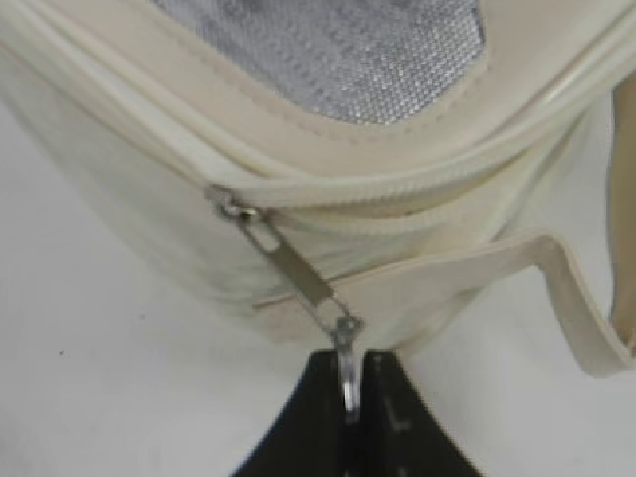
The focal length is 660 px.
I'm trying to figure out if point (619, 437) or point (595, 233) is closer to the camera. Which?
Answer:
Point (619, 437) sits closer.
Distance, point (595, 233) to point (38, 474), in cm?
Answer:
Roughly 19.1 centimetres.
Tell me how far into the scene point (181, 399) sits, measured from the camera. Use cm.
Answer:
The depth is 20.6 centimetres.
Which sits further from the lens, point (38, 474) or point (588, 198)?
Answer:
point (588, 198)
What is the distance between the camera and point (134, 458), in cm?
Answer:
Estimated at 19.9 centimetres.
